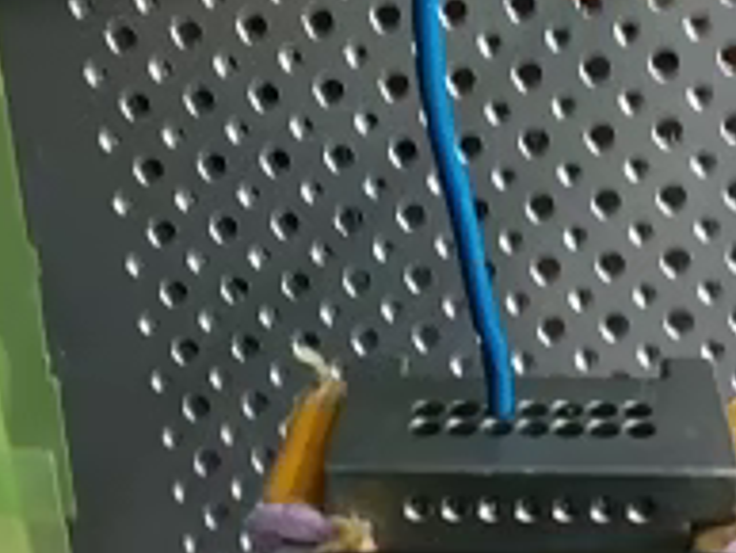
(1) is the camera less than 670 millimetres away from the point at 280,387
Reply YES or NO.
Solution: YES
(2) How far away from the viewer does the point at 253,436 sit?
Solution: about 394 millimetres
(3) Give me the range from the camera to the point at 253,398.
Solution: about 393 millimetres
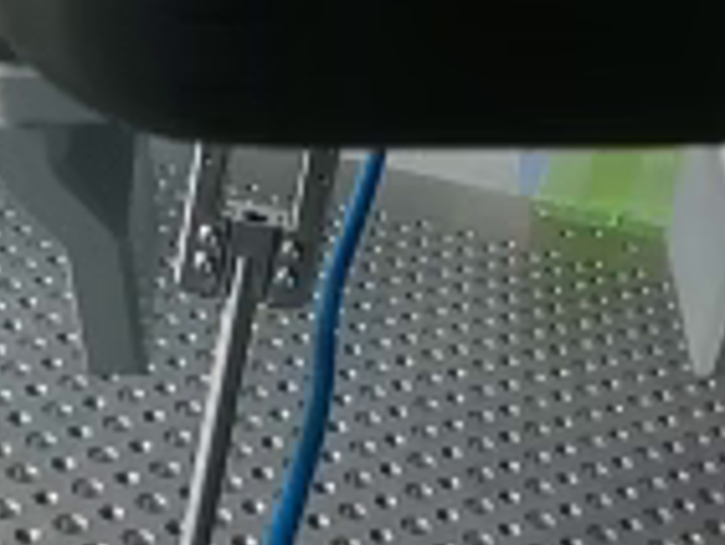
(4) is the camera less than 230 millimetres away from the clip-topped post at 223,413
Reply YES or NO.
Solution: NO
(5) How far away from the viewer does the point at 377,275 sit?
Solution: about 657 millimetres
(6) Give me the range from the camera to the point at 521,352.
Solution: about 616 millimetres
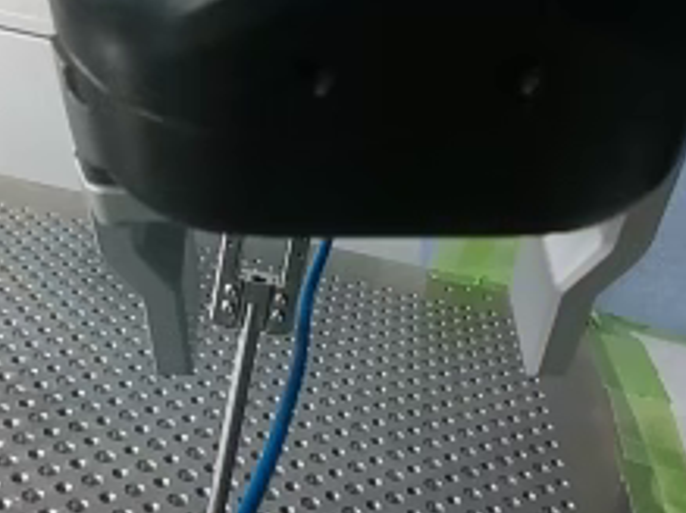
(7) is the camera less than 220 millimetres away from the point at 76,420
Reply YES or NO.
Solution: NO
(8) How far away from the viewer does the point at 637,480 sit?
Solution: about 532 millimetres
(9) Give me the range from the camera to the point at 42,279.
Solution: about 607 millimetres
